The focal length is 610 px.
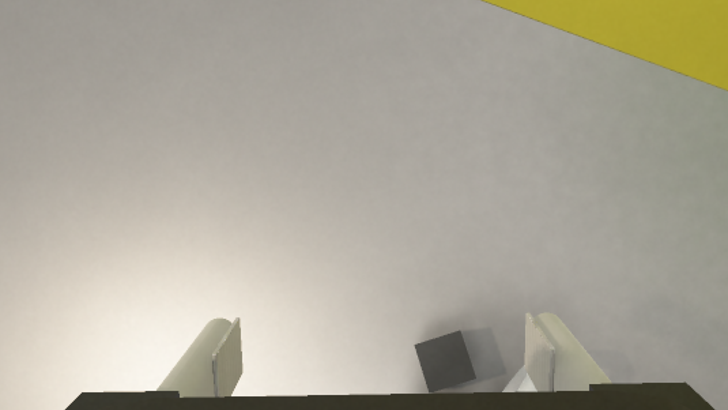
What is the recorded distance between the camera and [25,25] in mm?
471

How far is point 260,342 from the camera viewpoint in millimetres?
389

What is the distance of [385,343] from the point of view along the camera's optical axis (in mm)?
377

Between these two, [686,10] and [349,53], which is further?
[686,10]

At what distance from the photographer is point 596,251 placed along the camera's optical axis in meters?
0.370

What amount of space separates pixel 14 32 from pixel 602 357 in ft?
1.553

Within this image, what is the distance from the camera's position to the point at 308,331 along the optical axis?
0.386m

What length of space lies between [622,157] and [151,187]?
1.019 ft

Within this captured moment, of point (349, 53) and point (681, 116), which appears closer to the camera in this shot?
point (681, 116)

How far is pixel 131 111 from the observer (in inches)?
17.35

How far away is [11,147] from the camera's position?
1.473 ft

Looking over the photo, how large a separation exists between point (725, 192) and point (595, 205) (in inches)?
3.02

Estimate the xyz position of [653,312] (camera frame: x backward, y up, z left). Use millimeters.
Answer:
(-357, -63, -170)

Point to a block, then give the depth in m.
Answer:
(445, 361), 0.343 m

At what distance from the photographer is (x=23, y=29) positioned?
471mm

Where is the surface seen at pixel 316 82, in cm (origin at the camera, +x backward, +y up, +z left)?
(-42.4, 8.4, 3.3)
